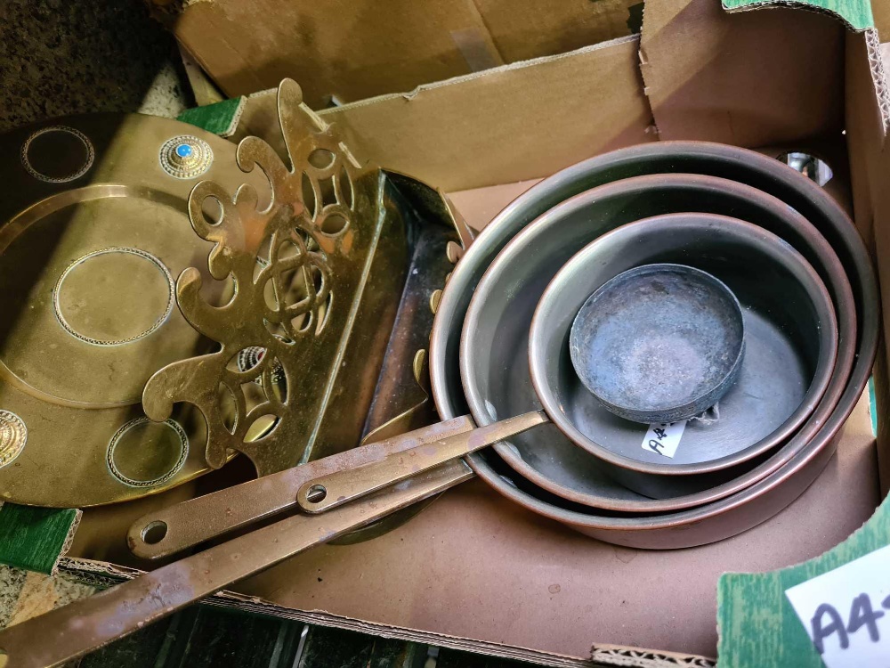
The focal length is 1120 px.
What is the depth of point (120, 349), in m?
0.619
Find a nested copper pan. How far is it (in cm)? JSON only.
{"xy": [662, 163], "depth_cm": 58.9}
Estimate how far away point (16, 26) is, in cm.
64.9
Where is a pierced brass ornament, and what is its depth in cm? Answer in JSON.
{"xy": [284, 294], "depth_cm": 62.4}
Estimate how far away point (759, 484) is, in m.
0.498
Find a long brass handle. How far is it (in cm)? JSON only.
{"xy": [262, 496], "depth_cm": 51.3}
